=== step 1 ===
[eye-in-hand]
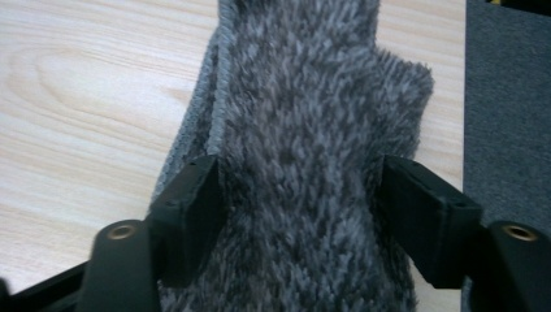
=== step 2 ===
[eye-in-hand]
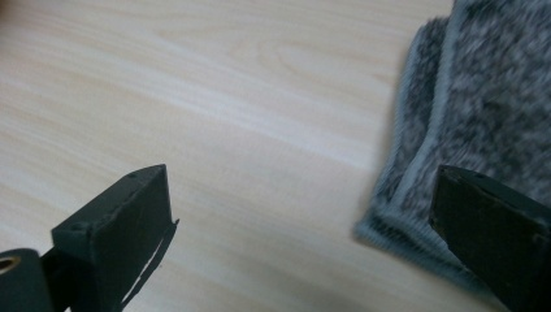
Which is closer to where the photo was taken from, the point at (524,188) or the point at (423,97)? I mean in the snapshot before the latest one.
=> The point at (423,97)
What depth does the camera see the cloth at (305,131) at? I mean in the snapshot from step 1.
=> 7.5 cm
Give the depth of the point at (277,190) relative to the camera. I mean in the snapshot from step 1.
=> 7.4 cm
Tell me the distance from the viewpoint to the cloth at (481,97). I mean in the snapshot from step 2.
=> 13.9 cm
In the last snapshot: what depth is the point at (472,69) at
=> 14.6 cm
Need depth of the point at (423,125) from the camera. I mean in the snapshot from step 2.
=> 15.2 cm
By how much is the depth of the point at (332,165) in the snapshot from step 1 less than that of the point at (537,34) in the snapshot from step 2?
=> 5.5 cm
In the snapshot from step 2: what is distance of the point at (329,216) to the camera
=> 14.2 cm
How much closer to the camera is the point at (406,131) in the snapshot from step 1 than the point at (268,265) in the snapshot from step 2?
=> 2.8 cm
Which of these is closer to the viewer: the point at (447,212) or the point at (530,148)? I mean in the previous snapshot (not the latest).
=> The point at (447,212)
